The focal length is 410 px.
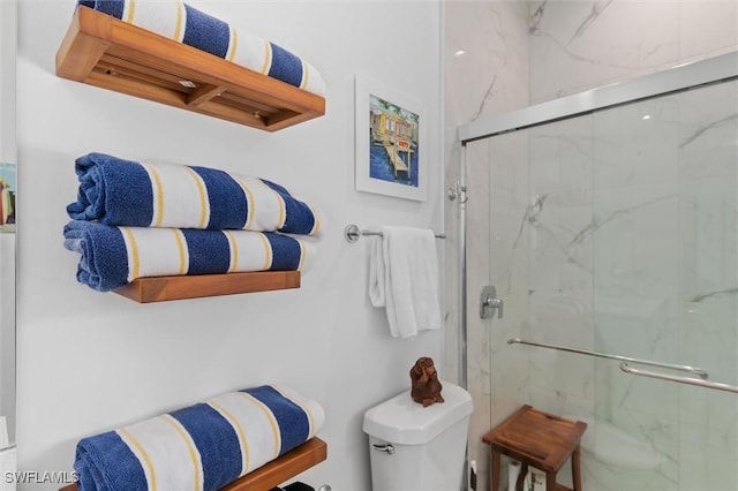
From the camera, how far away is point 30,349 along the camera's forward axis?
65 cm

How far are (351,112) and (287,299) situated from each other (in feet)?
1.85

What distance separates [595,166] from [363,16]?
0.86 metres

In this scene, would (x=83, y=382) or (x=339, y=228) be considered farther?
(x=339, y=228)

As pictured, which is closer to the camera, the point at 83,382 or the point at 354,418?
the point at 83,382

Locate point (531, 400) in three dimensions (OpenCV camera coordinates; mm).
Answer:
(599, 573, 1511)

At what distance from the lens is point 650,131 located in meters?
1.19

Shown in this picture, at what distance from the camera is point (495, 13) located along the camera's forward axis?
180cm

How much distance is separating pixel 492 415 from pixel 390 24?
146 centimetres

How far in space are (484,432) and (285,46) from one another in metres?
1.49

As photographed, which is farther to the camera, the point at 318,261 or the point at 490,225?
the point at 490,225

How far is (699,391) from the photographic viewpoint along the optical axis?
118cm

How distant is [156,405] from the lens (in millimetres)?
784

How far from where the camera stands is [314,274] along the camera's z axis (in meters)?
1.07

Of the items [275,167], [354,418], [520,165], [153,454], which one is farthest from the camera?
[520,165]

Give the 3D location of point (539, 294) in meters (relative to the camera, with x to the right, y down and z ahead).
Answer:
(0.61, 0.18, 1.47)

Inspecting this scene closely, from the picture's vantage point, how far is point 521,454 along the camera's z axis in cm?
146

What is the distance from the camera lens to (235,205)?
72 centimetres

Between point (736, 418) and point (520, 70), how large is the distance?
1.63 metres

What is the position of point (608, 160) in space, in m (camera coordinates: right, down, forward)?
(0.75, -0.27, 1.29)

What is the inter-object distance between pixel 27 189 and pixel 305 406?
625mm

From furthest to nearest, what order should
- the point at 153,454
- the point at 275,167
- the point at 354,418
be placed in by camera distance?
the point at 354,418 > the point at 275,167 > the point at 153,454

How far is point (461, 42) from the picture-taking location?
1592 millimetres
